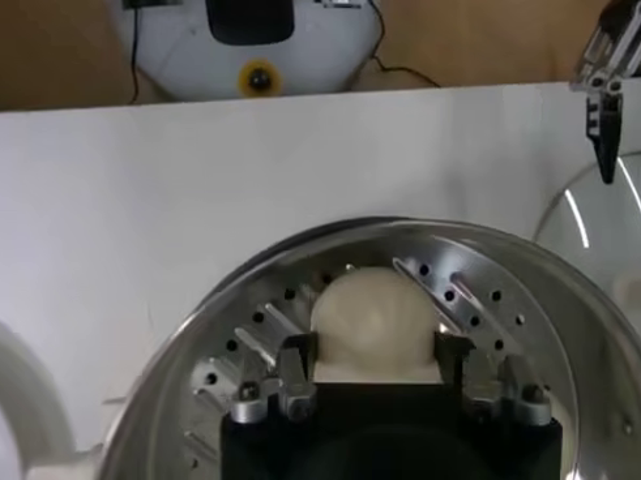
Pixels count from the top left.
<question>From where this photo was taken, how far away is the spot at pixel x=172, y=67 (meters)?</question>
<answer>0.873</answer>
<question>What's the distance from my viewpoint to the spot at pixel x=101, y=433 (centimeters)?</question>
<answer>39.9</answer>
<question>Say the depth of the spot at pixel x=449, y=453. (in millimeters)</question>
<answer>121</answer>
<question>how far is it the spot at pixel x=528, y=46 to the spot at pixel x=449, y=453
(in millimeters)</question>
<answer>1307</answer>
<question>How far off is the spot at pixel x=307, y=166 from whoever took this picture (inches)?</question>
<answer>15.9</answer>
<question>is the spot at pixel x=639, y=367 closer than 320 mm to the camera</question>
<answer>yes</answer>
